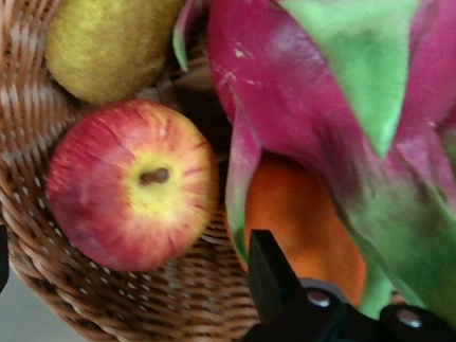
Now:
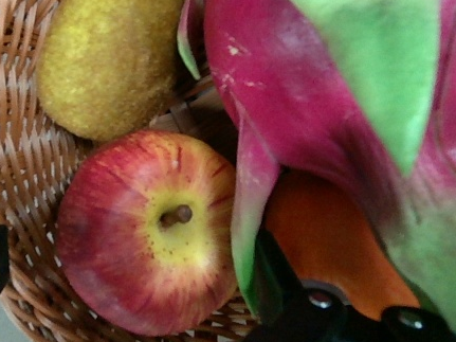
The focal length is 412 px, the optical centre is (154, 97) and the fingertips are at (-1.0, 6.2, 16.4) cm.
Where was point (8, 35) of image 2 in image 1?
out of view
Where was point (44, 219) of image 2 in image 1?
[35, 164]
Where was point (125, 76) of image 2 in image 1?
[128, 52]
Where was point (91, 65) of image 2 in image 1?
[101, 38]
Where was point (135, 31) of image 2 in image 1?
[143, 15]
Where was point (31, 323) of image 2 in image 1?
[13, 250]
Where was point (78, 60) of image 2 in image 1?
[90, 32]
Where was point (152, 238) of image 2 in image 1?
[132, 190]
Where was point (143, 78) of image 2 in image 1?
[142, 56]
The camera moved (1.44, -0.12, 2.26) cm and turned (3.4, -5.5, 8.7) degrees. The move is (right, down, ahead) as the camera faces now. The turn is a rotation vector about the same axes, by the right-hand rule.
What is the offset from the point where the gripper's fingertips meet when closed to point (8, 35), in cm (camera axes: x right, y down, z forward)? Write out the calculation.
Match in image 1: out of view, so can't triangulate
Depth ≈ 15.7 cm
Right of the camera = (x − centre x) × depth ÷ focal length = (8 − 154) × 15.7 ÷ 412 = -5.6 cm
Down from the camera = (y − centre y) × depth ÷ focal length = (35 − 97) × 15.7 ÷ 412 = -2.4 cm
From the fingertips = (right, down, depth) − fingertips = (-5.6, -2.4, 15.7) − (-1.0, 6.2, 16.4) = (-4.6, -8.6, -0.7) cm
Between the fingers? no
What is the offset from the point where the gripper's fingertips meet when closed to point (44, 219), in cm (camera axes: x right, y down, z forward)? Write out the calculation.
Match in image 1: (35, 164)
Lens distortion: small
Corrected for the turn = (35, 164) rotated by (-3.4, 5.5, -8.7) degrees = (89, 202)
Shift in x = 89 − 44 = 45 px
Pixels from centre = 89 − 154 = -65 px
Depth = (focal length × move right − pixels from centre × move ahead) ÷ shift = (412 × 1.44 − (-65) × 2.26) ÷ 45 = (593.28 − (-146.9)) ÷ 45 = 740.18 ÷ 45 = 16.4 cm
Right of the camera = (x − centre x) × depth ÷ focal length = (44 − 154) × 16.4 ÷ 412 = -4.4 cm
Down from the camera = (y − centre y) × depth ÷ focal length = (219 − 97) × 16.4 ÷ 412 = 4.9 cm
From the fingertips = (right, down, depth) − fingertips = (-4.4, 4.9, 16.4) − (-1.0, 6.2, 16.4) = (-3.4, -1.3, 0.0) cm
Between the fingers? maybe
